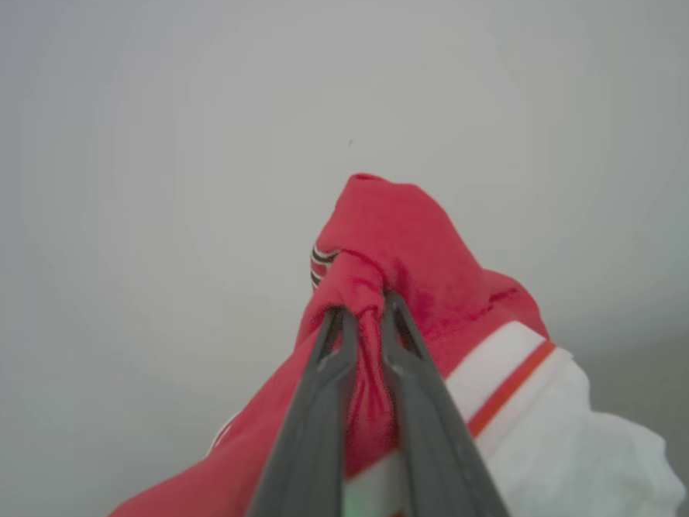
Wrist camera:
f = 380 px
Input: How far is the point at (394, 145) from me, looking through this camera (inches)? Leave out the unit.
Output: 17.8
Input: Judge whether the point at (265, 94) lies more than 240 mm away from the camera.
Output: Yep
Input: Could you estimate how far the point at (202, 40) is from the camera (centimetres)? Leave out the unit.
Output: 40.1
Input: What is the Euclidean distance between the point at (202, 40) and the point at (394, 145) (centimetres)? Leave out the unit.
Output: 23.6
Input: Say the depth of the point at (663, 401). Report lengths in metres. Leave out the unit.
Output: 0.388
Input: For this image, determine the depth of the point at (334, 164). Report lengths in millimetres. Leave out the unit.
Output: 466
